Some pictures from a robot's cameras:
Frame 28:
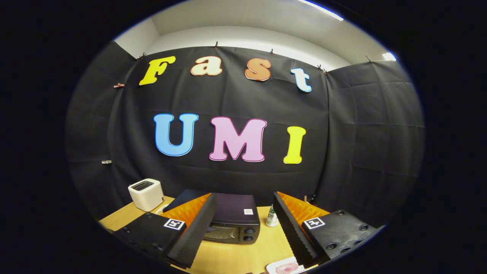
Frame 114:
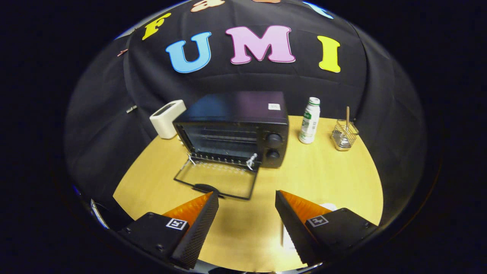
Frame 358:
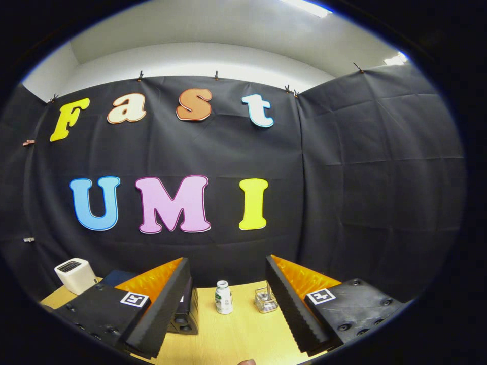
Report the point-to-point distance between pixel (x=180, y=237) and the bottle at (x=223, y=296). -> approximately 42.2 cm
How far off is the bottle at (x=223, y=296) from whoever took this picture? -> approximately 42.3 cm
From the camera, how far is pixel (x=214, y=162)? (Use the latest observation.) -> approximately 84.7 cm
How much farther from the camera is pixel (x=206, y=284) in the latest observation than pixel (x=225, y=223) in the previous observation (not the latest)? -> 46.7 cm
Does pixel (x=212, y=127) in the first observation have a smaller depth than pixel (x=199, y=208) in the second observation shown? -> no
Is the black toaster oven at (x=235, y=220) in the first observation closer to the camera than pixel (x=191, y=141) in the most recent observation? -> yes
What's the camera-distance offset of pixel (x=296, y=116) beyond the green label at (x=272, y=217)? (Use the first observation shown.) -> approximately 41.1 cm
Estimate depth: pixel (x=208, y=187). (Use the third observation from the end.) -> approximately 76.8 cm
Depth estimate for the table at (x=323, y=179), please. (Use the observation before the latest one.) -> approximately 31.8 cm
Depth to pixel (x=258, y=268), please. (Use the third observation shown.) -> approximately 85.0 cm
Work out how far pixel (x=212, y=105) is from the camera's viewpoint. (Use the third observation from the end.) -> approximately 77.1 cm
